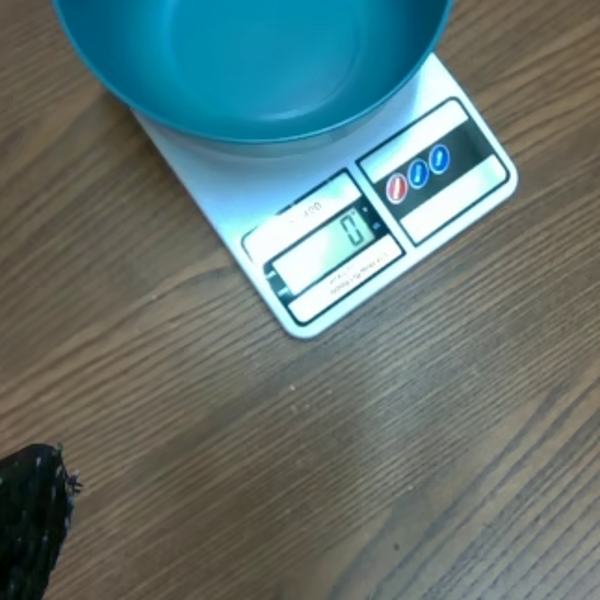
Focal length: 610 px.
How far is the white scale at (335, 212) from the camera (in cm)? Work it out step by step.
Real span ≈ 15.1 cm
Edges: (218, 232), (449, 72)
Span in pixels = √((449 − 218)² + (232 − 72)²) = 281 px
Depth = focal length × real span / span in pixels = 610 × 15.1 / 281 = 32.8 cm
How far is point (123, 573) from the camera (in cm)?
29.6
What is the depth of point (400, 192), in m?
0.320
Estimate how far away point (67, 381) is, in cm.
30.9
